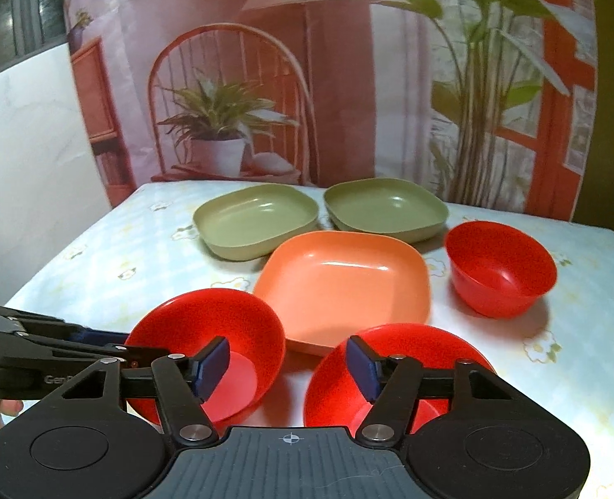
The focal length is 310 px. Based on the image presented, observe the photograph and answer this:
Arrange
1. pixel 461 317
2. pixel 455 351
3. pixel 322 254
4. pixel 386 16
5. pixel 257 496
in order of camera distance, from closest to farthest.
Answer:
pixel 257 496 → pixel 455 351 → pixel 461 317 → pixel 322 254 → pixel 386 16

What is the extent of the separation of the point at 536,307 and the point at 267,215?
1.126 ft

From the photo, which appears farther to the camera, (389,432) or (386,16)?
(386,16)

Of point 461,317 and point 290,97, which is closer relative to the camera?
point 461,317

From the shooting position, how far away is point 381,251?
304 millimetres

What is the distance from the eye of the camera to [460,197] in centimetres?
49.7

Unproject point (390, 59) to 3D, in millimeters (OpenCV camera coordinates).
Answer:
(136, -301, 413)

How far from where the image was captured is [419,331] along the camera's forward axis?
0.603 ft

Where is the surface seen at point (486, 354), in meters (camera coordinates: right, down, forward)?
(0.150, 0.083, 0.214)

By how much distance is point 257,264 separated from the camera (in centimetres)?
33.6

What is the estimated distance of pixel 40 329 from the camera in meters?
0.14

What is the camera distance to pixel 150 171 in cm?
73.5

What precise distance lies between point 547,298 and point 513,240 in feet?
0.24

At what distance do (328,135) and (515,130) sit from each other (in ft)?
1.08

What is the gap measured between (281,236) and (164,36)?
54.8cm

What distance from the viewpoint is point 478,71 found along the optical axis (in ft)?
1.19

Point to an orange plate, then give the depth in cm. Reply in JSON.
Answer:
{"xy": [344, 282], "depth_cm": 29.2}

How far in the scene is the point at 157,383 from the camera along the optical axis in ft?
0.23
